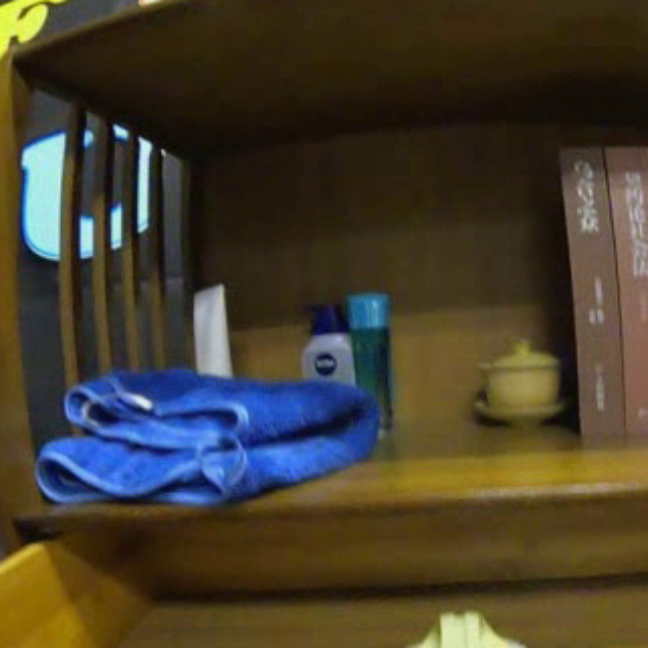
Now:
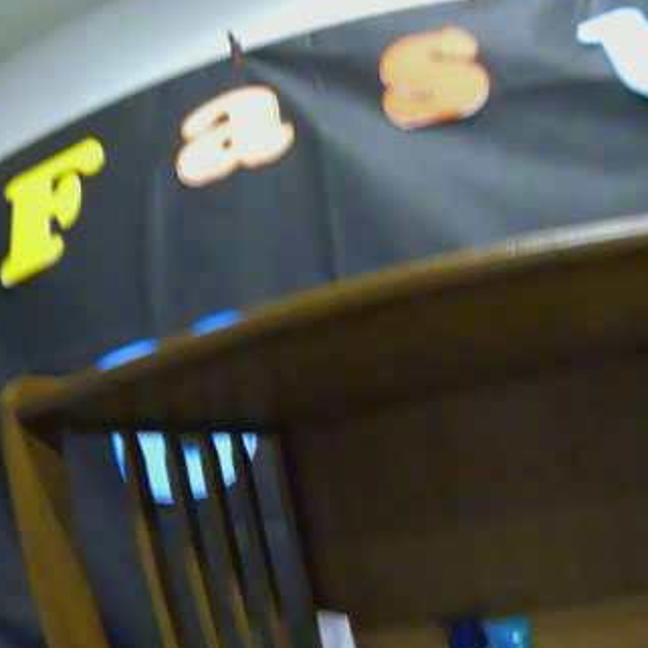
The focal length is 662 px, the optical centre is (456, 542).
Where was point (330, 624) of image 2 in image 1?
[205, 299]
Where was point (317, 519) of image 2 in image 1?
[210, 230]
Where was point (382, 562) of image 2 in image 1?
[262, 267]
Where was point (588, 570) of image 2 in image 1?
[446, 283]
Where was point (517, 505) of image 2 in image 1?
[390, 224]
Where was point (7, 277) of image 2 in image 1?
out of view
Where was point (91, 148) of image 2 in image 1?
out of view
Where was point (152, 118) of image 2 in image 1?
out of view
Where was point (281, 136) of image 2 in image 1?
out of view
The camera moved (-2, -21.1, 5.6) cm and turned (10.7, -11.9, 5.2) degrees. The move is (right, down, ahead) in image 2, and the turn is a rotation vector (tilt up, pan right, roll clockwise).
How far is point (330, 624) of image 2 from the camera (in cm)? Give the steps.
Match in image 1: (205, 299)
Lens distortion: too large to triangulate
Estimated depth ~ 56.6 cm
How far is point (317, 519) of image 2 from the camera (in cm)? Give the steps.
Match in image 1: (210, 230)
Lens distortion: too large to triangulate
Estimated depth ~ 63.8 cm
